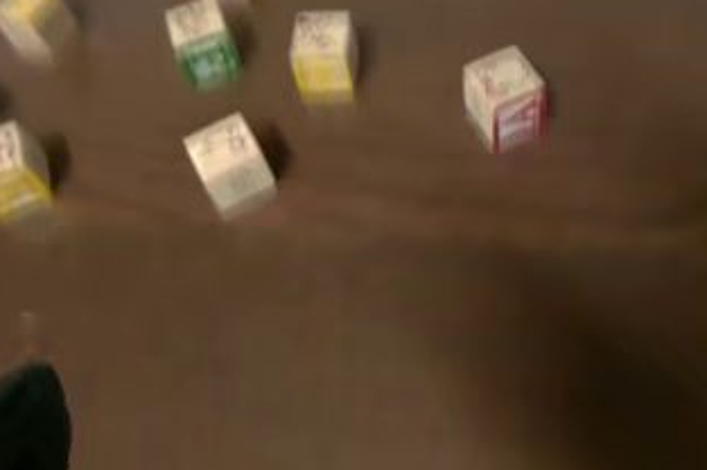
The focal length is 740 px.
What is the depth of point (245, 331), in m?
0.323
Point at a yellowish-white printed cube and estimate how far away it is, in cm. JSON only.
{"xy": [5, 161], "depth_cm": 35.6}
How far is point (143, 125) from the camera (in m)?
0.401
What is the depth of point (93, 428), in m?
0.305
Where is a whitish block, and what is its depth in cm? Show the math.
Location: (222, 148)
Endpoints: (211, 125), (251, 206)
Apparent size = √((251 - 211)² + (206 - 125)²) = 90 px
Actual size ≈ 4.4 cm
Distance from the camera = focal length × actual size / apparent size = 740 × 4.4 / 90 = 36.2 cm
